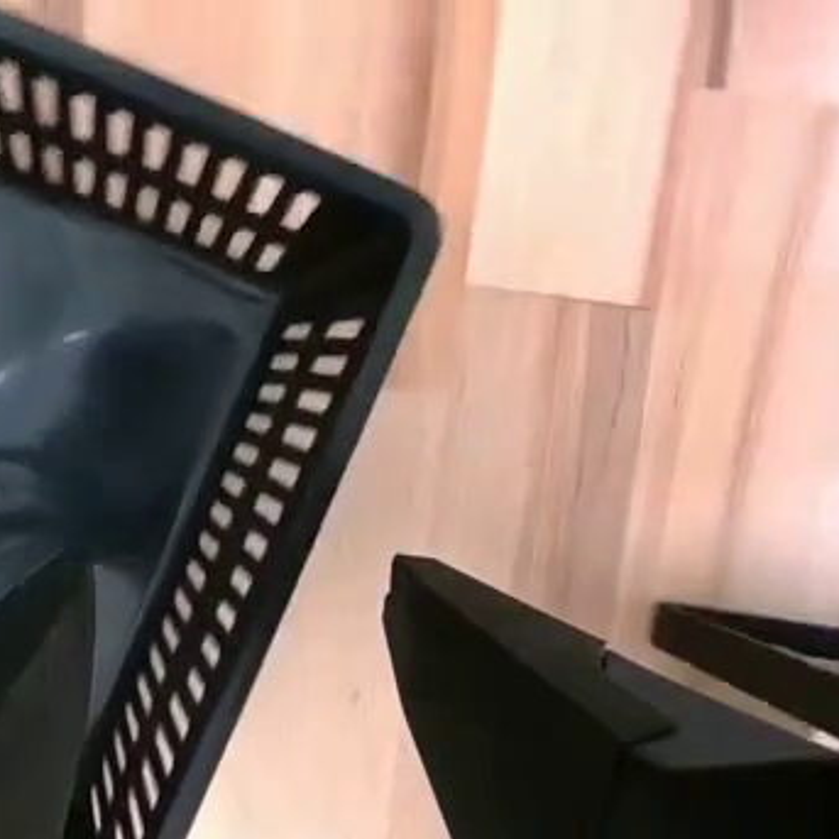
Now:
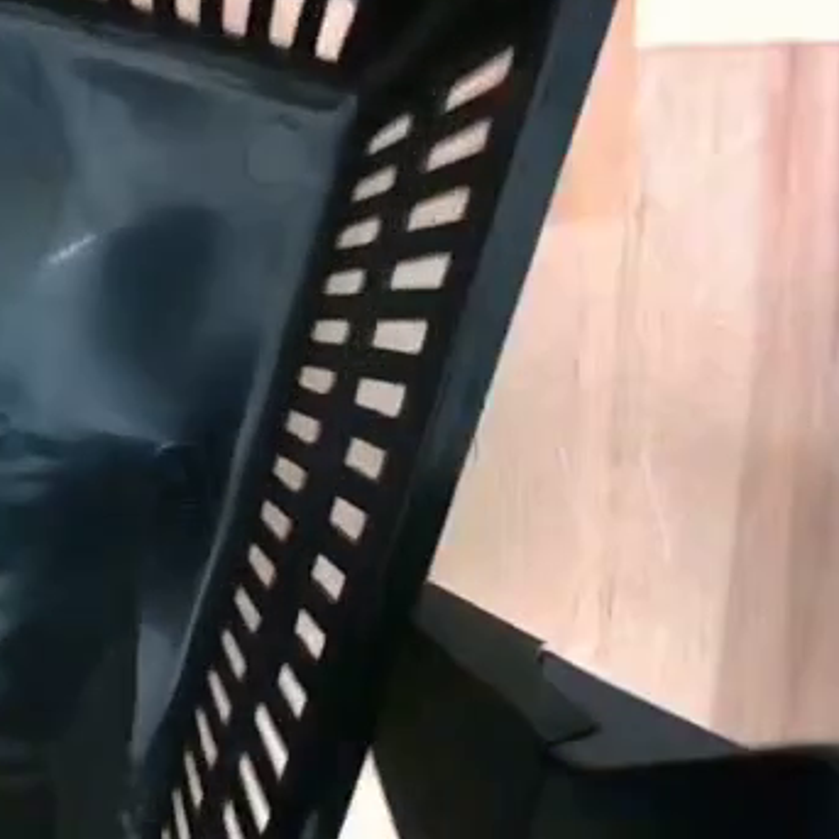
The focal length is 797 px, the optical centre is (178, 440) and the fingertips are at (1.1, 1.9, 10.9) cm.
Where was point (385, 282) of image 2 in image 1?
[294, 401]
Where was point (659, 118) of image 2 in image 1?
[477, 332]
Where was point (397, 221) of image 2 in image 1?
[303, 369]
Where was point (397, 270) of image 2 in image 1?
[302, 395]
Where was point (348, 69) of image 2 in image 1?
[276, 279]
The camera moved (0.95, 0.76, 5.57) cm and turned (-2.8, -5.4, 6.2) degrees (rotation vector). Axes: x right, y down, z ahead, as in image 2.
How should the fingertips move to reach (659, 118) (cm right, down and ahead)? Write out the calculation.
Same point in image 1: (477, 332)
Lens distortion: small
Corrected for the turn = (477, 332) rotated by (2.8, 5.4, -6.2) degrees = (553, 249)
Parallax in y = 249 − 118 = 131 px
Pixels from centre = 249 − 440 = -191 px
Depth = (focal length × move down − pixels from centre × move ahead) / parallax = (797 × 0.76 − (-191) × 5.57) / 131 = (605.72 − (-1063.87)) / 131 = 1669.59 / 131 = 12.7 cm
Right of the camera ≈ 7.8 cm
Down from the camera ≈ -5.2 cm
From the fingertips = (right, down, depth) − fingertips = (7.8, -5.2, 12.7) − (1.1, 1.9, 10.9) = (6.7, -7.1, 1.8) cm
Would closing now pinch that exact spot? no
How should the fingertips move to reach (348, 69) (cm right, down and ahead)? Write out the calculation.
Same point in image 1: (276, 279)
Lens distortion: small
Corrected for the turn = (276, 279) rotated by (2.8, 5.4, -6.2) degrees = (334, 221)
Parallax in y = 221 − 69 = 152 px
Pixels from centre = 221 − 440 = -219 px
Depth = (focal length × move down − pixels from centre × move ahead) / parallax = (797 × 0.76 − (-219) × 5.57) / 152 = (605.72 − (-1219.83)) / 152 = 1825.55 / 152 = 12.0 cm
Right of the camera = (x − centre x) × depth / focal length = (348 − 178) × 12.0 / 797 = 2.6 cm
Down from the camera = (y − centre y) × depth / focal length = (69 − 440) × 12.0 / 797 = -5.6 cm
From the fingertips = (right, down, depth) − fingertips = (2.6, -5.6, 12.0) − (1.1, 1.9, 10.9) = (1.5, -7.5, 1.1) cm
Would closing now pinch that exact spot? no
